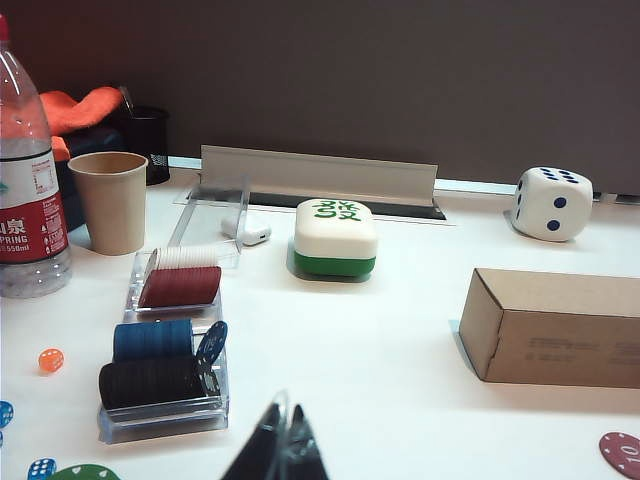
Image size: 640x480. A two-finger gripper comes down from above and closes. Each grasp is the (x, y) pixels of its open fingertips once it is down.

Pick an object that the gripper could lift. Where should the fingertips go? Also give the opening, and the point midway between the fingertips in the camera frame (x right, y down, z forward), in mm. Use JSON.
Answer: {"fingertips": [[94, 401], [233, 373]], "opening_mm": 90, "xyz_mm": [-110, 100, 311]}

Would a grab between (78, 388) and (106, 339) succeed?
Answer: No

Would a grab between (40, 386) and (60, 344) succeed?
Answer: Yes

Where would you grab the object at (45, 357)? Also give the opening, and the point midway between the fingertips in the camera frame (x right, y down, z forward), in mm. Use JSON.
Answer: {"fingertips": [[22, 372], [79, 356]], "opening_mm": 37, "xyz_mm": [-201, 89, 331]}

